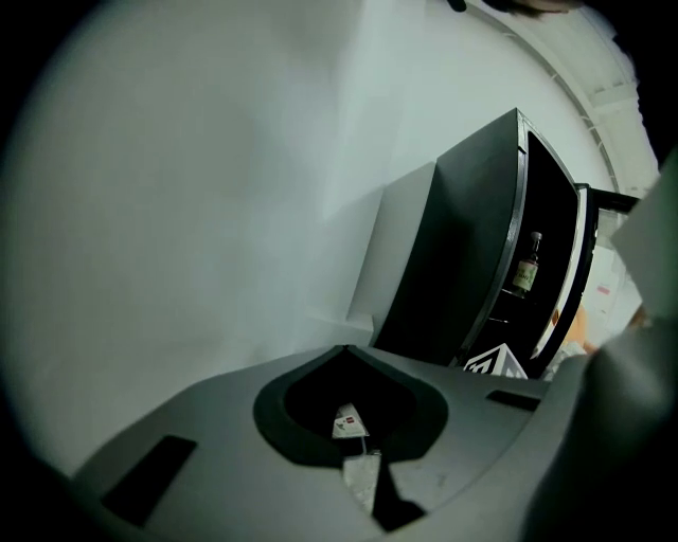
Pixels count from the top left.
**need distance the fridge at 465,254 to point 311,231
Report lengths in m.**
About 0.394 m, straight-line.

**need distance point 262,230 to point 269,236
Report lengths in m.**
About 0.027 m, straight-line.

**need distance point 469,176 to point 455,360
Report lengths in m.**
About 0.422 m, straight-line.

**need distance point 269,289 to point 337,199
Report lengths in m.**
About 0.333 m, straight-line.

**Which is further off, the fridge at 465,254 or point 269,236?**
Point 269,236 is more distant.

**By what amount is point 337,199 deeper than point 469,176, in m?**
0.149 m more distance.

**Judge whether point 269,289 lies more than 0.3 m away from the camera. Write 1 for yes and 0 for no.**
1

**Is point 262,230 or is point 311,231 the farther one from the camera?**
Point 311,231, by depth.

